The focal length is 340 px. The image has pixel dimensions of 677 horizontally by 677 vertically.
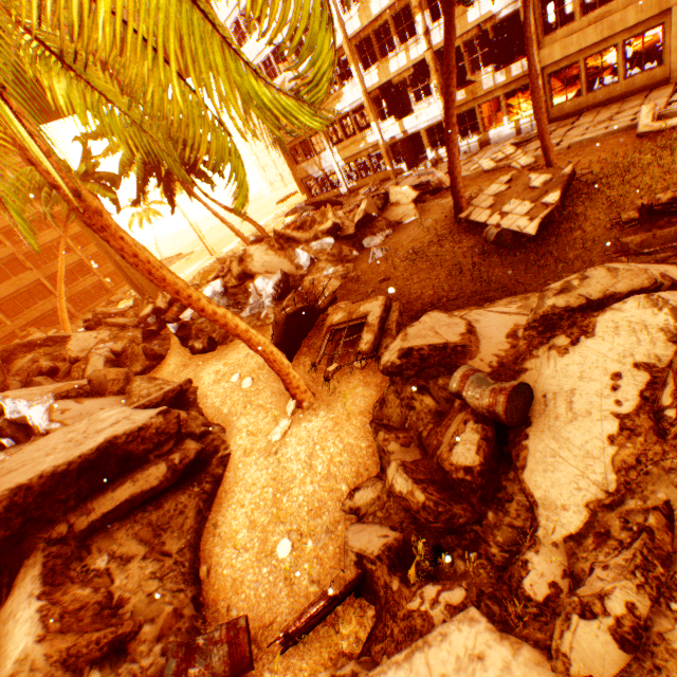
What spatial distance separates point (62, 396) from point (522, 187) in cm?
1531

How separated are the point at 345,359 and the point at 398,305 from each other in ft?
6.14

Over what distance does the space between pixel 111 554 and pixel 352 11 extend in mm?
27528

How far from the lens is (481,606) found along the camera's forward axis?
10.5ft

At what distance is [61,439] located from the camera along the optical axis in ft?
20.9

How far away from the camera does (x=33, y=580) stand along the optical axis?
466 cm

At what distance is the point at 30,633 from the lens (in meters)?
3.89

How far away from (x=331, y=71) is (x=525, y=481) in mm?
4605

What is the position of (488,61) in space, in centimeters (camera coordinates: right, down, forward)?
(1025, -1894, 2317)

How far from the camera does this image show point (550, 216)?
363 inches

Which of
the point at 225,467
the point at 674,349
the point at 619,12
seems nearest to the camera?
the point at 674,349

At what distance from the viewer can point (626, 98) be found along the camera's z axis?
1548cm

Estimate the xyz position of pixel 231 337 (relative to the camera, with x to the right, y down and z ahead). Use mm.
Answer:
(-3779, -19, 11914)

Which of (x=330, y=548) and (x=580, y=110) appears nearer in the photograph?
(x=330, y=548)

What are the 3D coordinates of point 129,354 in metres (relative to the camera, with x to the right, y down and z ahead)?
(-8.60, 0.67, 13.93)

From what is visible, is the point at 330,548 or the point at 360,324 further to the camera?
the point at 360,324

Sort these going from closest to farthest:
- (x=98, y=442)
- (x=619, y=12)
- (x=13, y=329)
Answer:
1. (x=98, y=442)
2. (x=619, y=12)
3. (x=13, y=329)

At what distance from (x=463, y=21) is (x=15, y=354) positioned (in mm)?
30259

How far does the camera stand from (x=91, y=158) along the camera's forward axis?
2144cm

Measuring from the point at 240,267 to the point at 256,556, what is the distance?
11.2 metres

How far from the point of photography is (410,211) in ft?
47.8

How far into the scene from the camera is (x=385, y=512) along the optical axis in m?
4.72

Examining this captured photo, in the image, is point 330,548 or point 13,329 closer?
point 330,548
